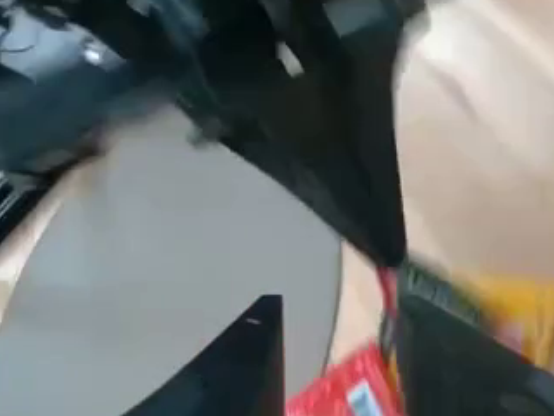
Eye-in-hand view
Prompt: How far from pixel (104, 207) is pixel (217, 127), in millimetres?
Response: Looks like 329mm.

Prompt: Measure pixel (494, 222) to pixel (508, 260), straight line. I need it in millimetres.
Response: It's about 19mm.

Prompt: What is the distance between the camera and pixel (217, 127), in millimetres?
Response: 178mm.

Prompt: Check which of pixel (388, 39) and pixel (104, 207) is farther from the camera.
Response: Looks like pixel (104, 207).

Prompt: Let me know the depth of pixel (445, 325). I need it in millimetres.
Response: Estimated at 88mm.

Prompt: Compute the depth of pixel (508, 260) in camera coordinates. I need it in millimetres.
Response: Estimated at 227mm.

